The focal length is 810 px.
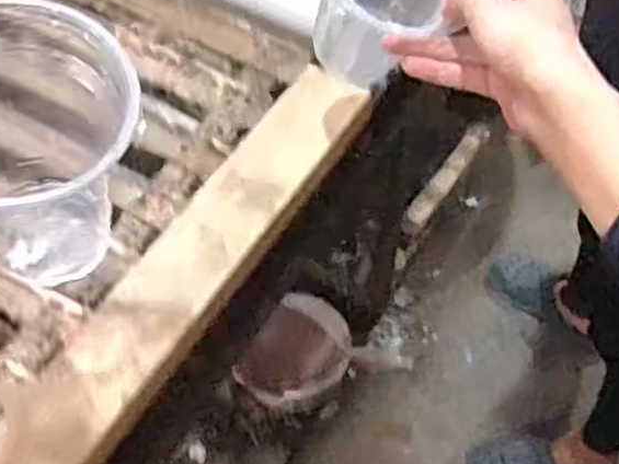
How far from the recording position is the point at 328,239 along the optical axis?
4.330ft

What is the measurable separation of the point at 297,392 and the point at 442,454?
391mm

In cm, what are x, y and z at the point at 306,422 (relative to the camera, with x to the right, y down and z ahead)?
(-0.6, 35.9, 149.8)

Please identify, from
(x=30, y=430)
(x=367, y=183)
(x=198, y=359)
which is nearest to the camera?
(x=30, y=430)

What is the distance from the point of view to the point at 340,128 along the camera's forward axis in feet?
2.328

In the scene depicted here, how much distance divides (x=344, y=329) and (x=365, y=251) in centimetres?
13.4

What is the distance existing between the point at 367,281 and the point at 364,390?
346 millimetres

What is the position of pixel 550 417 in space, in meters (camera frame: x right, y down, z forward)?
(0.466, 0.359, 1.524)

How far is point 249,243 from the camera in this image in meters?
0.636

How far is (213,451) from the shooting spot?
1.492 meters

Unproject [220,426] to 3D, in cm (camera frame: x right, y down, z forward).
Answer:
(-16.6, 36.5, 149.9)

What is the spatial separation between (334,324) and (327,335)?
37 mm

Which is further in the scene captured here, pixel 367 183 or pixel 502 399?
pixel 502 399

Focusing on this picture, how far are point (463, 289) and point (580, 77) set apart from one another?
4.254 ft

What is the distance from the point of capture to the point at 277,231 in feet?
2.146

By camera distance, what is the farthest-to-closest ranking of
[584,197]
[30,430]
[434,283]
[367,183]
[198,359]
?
[434,283]
[198,359]
[367,183]
[30,430]
[584,197]

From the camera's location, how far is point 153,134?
30.31 inches

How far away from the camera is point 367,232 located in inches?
49.37

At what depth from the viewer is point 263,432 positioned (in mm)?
1501

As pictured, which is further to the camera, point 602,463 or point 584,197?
point 602,463

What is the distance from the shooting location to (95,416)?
0.566m

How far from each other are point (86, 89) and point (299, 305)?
60.4cm

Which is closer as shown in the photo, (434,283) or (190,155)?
(190,155)
